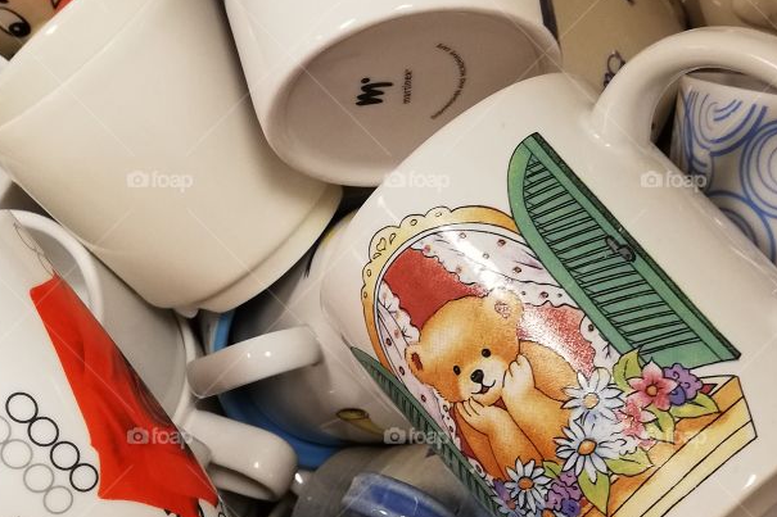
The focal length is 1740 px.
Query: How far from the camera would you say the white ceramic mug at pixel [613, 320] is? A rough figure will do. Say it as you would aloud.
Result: twelve inches
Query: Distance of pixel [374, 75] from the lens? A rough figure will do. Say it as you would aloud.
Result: fourteen inches
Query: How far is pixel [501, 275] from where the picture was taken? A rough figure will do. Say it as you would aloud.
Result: thirteen inches
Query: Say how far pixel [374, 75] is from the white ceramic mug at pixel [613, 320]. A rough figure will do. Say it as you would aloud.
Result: three inches
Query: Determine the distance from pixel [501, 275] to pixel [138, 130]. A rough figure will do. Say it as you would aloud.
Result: four inches
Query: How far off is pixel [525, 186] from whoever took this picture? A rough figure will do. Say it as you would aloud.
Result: thirteen inches
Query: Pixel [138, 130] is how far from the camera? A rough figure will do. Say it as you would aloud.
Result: fourteen inches
